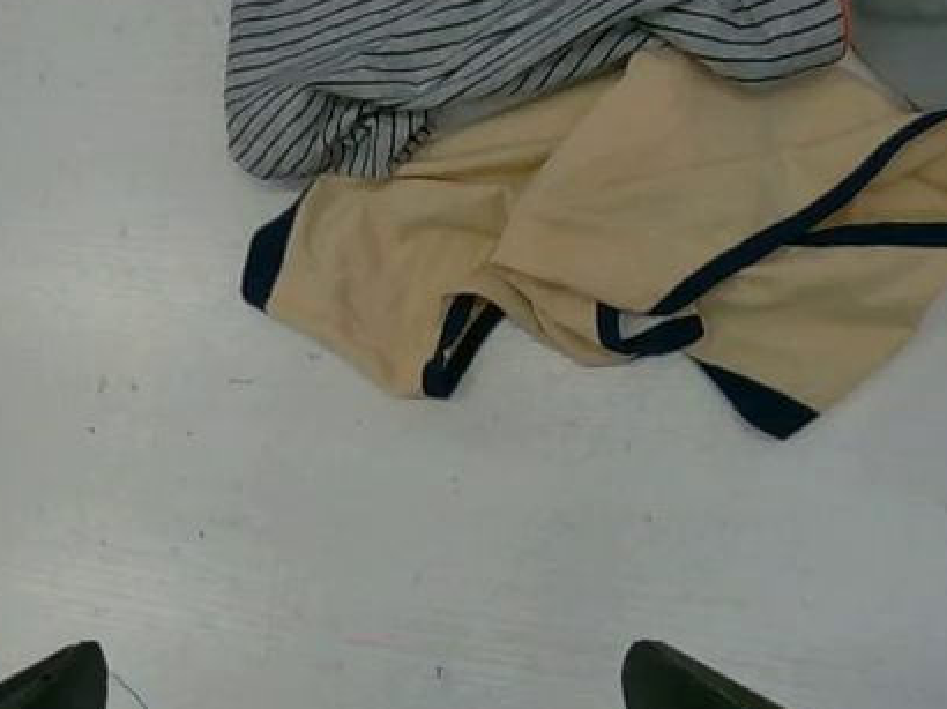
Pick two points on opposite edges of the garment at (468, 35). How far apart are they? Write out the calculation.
Actual span ≈ 22.2 cm
Endpoints: (229, 35), (846, 35)
Span in the image = 846 - 229 = 617 px
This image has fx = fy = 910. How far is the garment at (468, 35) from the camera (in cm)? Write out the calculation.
Depth = focal length × actual span / span in the image = 910 × 22.2 / 617 = 32.7 cm
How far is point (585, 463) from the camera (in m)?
0.353
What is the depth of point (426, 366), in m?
0.357
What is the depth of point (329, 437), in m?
0.374
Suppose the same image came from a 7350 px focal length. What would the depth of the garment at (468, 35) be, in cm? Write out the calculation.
Depth = focal length × actual span / span in the image = 7350 × 22.2 / 617 = 264.5 cm
